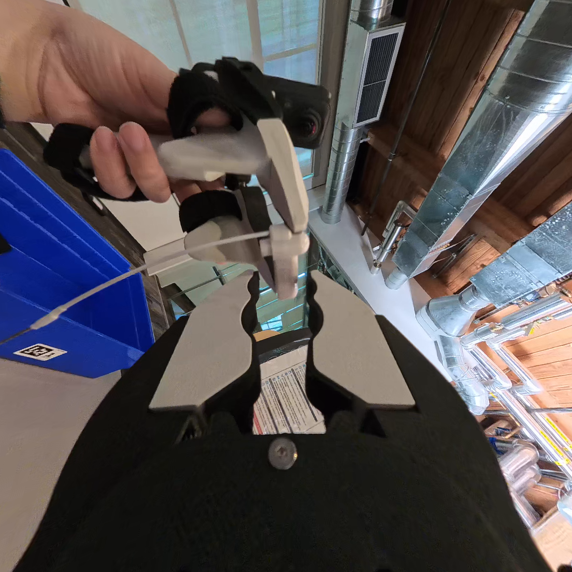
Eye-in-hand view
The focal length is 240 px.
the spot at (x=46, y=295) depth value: 388 millimeters
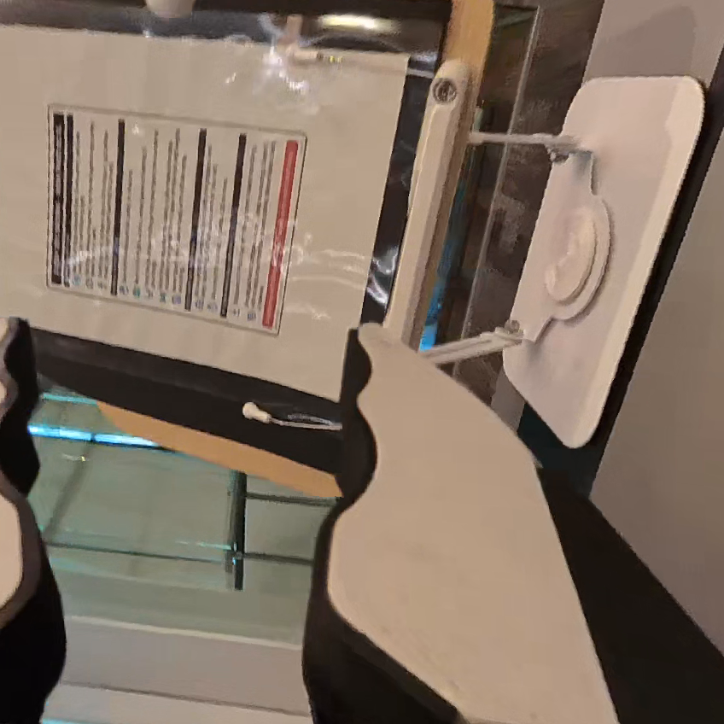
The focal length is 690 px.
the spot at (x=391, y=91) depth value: 390 millimeters
